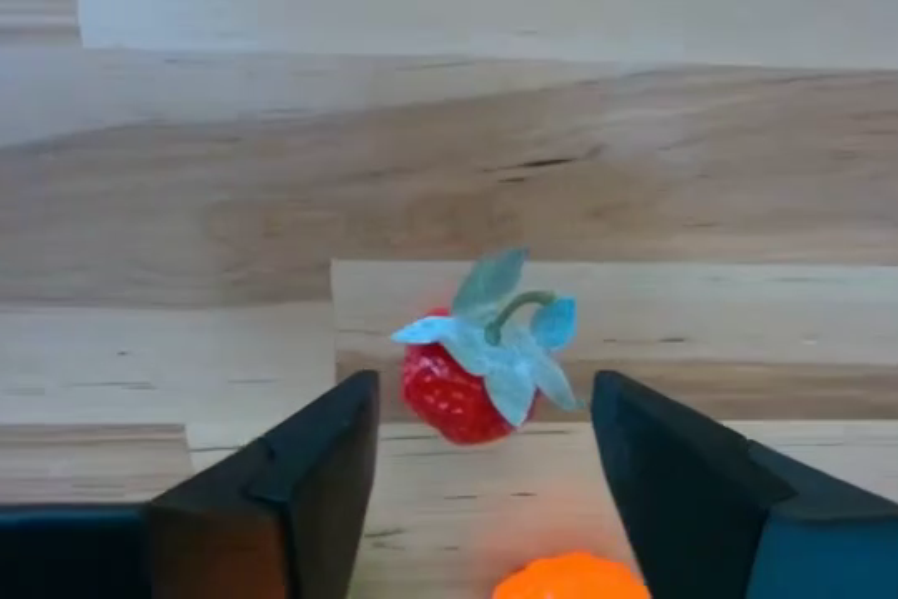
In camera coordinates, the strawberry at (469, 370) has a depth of 4 in.
